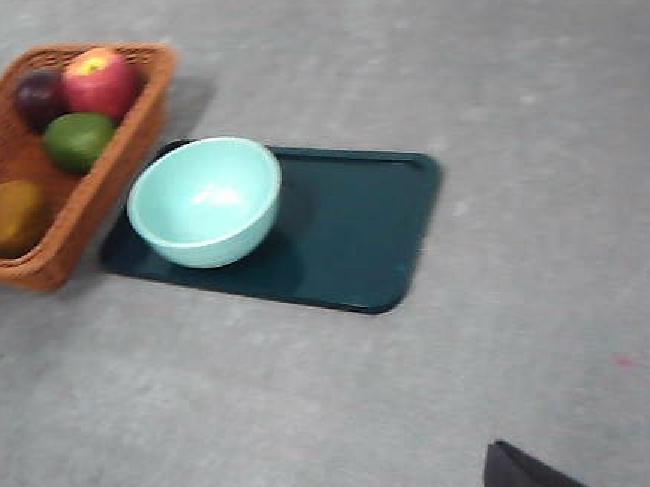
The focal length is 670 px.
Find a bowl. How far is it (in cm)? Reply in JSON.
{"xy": [205, 200], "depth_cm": 58.2}
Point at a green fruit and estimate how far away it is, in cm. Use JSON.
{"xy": [78, 140], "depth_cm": 61.6}
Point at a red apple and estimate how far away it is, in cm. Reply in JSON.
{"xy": [101, 83], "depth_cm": 63.3}
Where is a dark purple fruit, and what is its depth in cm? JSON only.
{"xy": [39, 95], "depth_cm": 66.0}
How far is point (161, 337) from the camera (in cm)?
52.7
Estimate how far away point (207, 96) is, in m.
0.703
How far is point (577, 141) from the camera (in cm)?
54.5
